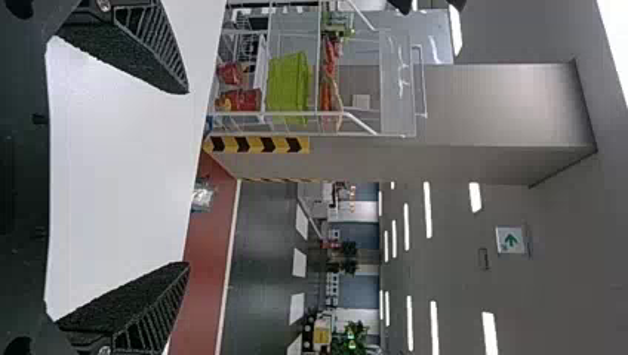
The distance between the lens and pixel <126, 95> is 402 mm.
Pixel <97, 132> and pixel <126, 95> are 70 mm apart.
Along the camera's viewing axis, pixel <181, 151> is 538 mm out.
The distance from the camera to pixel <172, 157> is 510 mm.
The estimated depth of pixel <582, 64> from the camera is 2250 mm.
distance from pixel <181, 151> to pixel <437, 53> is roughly 2557 mm
